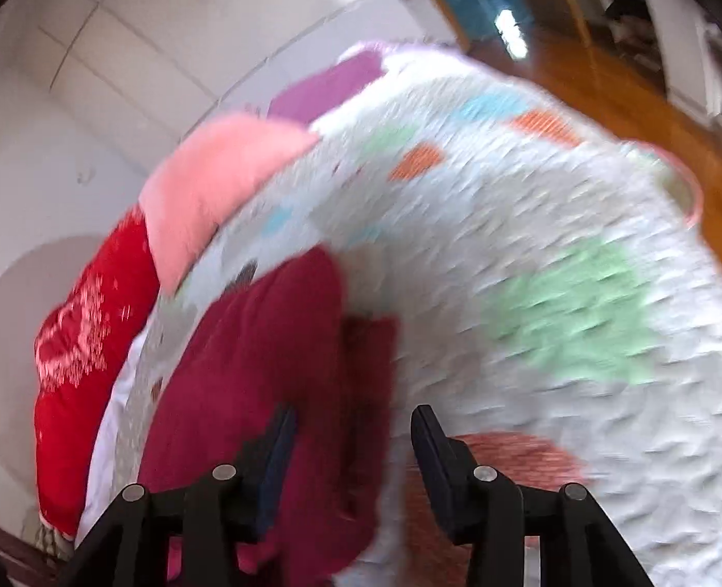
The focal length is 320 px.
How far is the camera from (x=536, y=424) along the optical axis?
118mm

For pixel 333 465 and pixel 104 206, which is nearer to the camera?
pixel 333 465

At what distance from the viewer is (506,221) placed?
188 mm

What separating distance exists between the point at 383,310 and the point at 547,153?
0.609ft

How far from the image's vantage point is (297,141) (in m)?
0.51

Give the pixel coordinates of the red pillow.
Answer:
(83,365)

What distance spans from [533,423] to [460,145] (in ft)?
0.80

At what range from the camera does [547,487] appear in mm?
100

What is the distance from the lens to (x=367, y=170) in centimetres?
32.9

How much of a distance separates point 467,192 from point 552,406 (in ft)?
0.54

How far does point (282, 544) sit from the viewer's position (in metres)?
0.12

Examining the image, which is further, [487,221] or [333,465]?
[487,221]

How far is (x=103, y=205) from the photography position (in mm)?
1529

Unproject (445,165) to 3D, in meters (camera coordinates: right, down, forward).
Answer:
(0.074, -0.114, 0.258)

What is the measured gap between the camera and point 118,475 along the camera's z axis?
338 millimetres

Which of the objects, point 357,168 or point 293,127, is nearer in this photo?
point 357,168

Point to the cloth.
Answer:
(264, 365)

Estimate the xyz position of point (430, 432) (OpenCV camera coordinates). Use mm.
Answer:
(22, 43, 90)

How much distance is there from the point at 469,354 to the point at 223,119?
2.241 feet
